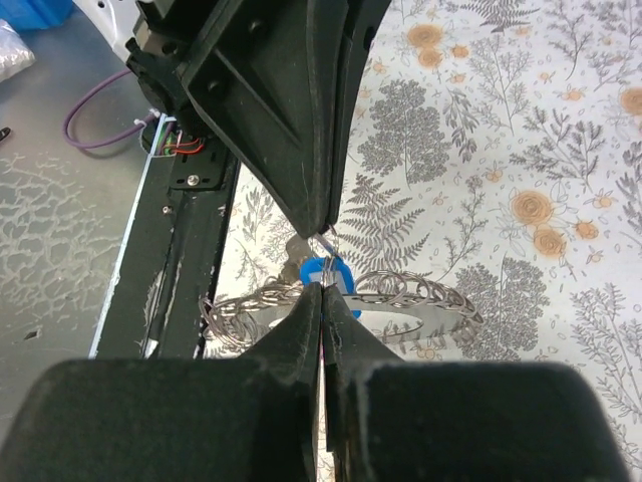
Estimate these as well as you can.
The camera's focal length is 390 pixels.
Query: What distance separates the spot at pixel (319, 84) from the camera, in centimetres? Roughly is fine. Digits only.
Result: 14
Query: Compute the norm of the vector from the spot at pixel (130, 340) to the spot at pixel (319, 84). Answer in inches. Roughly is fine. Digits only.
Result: 15
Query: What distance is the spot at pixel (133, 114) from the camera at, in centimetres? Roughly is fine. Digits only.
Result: 56
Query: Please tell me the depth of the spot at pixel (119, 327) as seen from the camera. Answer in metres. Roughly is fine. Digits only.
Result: 0.44
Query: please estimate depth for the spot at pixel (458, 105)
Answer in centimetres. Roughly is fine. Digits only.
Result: 47
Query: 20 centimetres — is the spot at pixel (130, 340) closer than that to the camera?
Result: no
